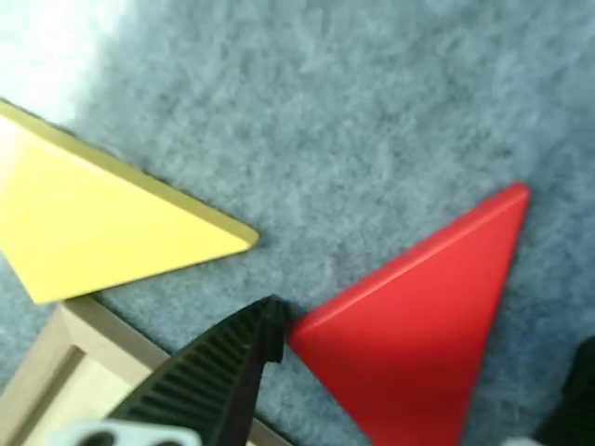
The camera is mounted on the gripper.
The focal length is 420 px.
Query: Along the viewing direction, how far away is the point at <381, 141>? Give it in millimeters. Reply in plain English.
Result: The camera sees the point at <381, 141> at a depth of 97 mm.
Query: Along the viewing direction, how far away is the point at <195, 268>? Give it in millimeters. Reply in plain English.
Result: The camera sees the point at <195, 268> at a depth of 117 mm.
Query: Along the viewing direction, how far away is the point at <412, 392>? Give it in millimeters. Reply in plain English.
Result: The camera sees the point at <412, 392> at a depth of 112 mm.
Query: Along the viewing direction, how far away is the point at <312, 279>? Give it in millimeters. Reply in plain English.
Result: The camera sees the point at <312, 279> at a depth of 112 mm.
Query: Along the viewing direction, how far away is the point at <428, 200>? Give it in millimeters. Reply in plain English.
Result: The camera sees the point at <428, 200> at a depth of 100 mm.
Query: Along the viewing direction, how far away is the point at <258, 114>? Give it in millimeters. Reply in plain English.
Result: The camera sees the point at <258, 114> at a depth of 100 mm.
